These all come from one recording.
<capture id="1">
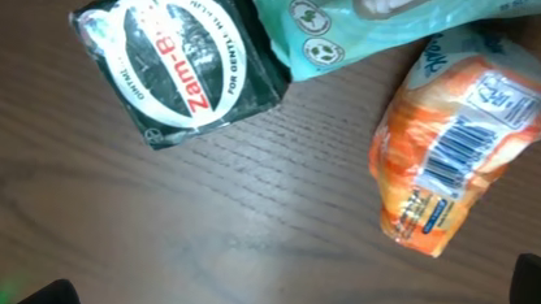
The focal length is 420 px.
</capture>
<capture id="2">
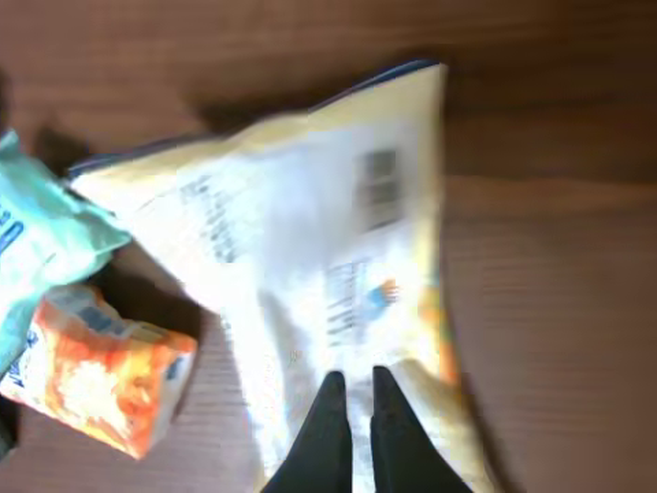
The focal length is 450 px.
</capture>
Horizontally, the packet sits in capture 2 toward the left.
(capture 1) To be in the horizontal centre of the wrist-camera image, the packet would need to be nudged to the left.
